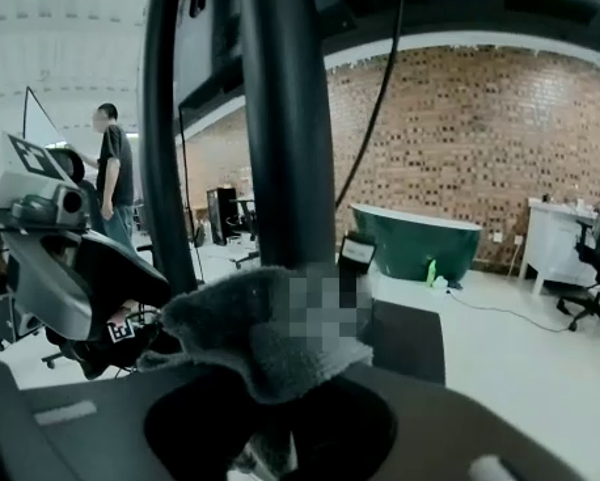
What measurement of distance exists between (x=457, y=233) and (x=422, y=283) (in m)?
0.538

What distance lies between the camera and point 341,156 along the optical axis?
2396mm

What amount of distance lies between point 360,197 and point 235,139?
8.401ft

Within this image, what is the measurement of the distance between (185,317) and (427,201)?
2487mm

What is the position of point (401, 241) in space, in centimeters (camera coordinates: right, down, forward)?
(89.5, 0.6, 167.8)

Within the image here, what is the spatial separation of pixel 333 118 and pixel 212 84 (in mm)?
2512

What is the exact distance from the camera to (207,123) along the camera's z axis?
3.563 m

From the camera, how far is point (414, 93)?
1786 mm

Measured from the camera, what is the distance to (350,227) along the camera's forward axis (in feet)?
8.369

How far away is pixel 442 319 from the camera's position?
3.828ft

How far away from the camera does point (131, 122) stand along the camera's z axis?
9.874 ft

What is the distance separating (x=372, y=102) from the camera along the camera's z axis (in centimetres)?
204.0

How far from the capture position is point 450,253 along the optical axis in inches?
61.48

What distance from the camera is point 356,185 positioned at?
2380 millimetres

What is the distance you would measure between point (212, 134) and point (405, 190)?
12.154 feet

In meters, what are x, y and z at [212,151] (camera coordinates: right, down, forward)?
(-1.785, -1.893, 3.731)

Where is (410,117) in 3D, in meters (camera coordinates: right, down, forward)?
(1.236, -1.349, 1.886)
